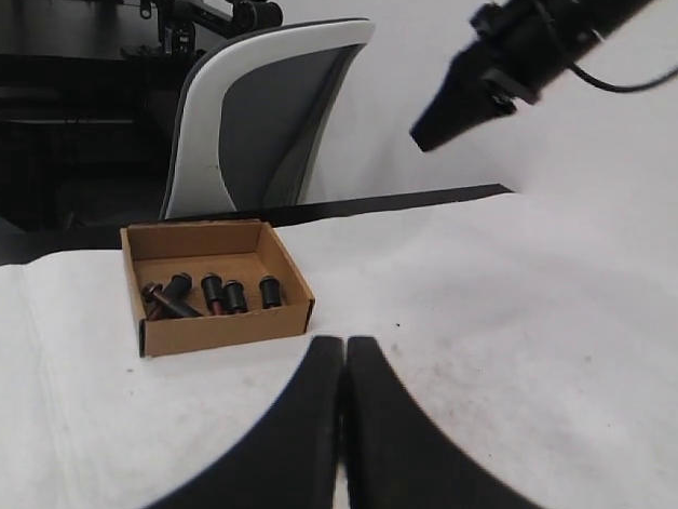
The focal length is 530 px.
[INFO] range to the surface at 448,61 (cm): 103.8
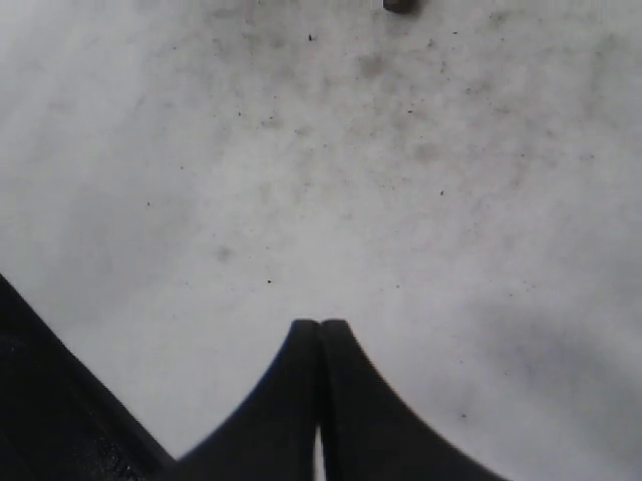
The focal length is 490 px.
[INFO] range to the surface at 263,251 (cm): 28.1
